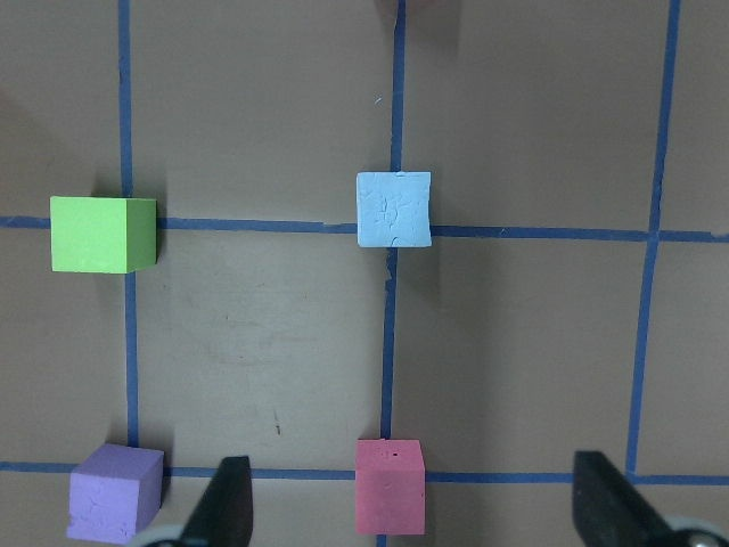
pixel [594, 282] depth estimate: 19.1 in.
pixel [158, 434] depth (from camera): 19.6 in.
pixel [161, 455] camera distance: 19.4 in.
depth to pixel [375, 132]: 18.3 in.
measured depth of pixel [295, 106]: 18.2 in.
straight-line distance pixel [674, 75] to pixel [158, 434]: 22.4 in.
